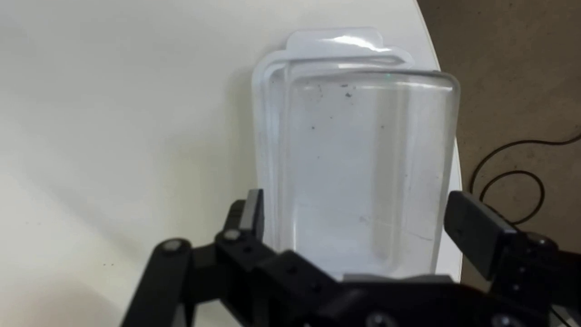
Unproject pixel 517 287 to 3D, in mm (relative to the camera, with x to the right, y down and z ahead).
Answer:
(59, 32, 87)

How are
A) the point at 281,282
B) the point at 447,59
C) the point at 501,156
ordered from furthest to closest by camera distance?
the point at 501,156
the point at 447,59
the point at 281,282

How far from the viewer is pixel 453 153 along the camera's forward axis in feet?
0.752

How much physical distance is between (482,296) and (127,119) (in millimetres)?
228

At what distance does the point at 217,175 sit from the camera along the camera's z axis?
244 millimetres

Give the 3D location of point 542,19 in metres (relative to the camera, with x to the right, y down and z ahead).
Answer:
(0.688, -0.398, 0.916)

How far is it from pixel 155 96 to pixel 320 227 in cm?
15.2

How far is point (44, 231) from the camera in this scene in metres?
0.254

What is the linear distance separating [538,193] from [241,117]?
3.837ft

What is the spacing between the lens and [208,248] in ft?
0.385

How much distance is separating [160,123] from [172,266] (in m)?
0.157

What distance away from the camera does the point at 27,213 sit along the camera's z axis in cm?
25.0

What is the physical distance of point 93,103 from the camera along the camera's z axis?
0.749 feet

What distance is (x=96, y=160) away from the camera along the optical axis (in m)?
0.239

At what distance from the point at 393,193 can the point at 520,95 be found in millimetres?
967

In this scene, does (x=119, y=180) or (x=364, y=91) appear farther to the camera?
(x=119, y=180)

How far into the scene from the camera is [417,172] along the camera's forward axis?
0.764 ft

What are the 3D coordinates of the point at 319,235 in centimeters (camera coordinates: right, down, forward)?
(2.1, 5.4, 25.5)

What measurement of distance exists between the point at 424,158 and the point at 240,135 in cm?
12.8

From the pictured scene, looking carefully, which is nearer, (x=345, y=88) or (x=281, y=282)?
(x=281, y=282)

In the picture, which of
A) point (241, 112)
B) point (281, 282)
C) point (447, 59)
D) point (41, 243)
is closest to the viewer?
point (281, 282)

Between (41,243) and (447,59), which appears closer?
(41,243)

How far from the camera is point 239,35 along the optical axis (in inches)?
8.54
